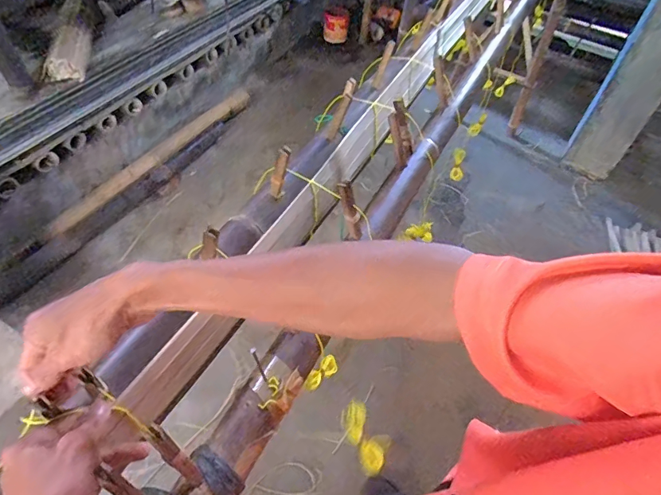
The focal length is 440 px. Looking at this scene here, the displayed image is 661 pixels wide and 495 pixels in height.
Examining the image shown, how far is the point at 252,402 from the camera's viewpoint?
0.403 meters

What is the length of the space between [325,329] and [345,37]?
2238 mm

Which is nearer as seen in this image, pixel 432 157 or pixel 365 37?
pixel 432 157

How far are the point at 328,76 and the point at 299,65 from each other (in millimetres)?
191

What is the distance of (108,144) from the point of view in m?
1.529

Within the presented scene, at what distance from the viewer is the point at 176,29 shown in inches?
63.44

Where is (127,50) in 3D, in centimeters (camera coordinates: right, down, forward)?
(-69.9, -67.7, 152.0)

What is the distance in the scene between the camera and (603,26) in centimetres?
208.5

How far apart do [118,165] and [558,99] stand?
1846 mm

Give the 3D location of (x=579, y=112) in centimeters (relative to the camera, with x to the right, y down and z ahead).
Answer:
(111.1, -60.3, 197.7)

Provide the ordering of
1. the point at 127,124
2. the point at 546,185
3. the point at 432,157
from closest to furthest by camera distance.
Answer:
the point at 432,157, the point at 127,124, the point at 546,185

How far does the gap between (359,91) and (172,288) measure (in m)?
0.611

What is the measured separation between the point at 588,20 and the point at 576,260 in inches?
90.70

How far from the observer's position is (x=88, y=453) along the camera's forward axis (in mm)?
283

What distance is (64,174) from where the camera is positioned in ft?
4.800

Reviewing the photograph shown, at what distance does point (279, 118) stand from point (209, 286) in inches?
77.37

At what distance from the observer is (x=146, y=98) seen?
1642 mm

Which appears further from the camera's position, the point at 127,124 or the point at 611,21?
the point at 611,21

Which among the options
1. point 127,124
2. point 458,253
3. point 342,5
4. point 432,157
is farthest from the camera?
point 342,5

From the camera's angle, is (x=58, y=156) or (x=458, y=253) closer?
(x=458, y=253)

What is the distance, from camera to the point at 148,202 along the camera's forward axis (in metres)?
1.643

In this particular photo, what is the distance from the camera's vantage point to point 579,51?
182.9 centimetres

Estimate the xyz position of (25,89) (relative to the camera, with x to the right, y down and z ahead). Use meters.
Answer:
(-0.872, -0.451, 1.264)
